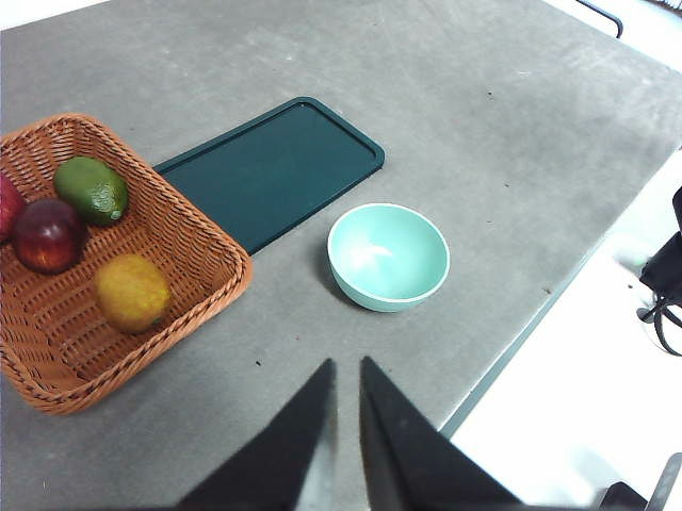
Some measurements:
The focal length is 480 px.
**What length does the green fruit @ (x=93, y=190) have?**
75 millimeters

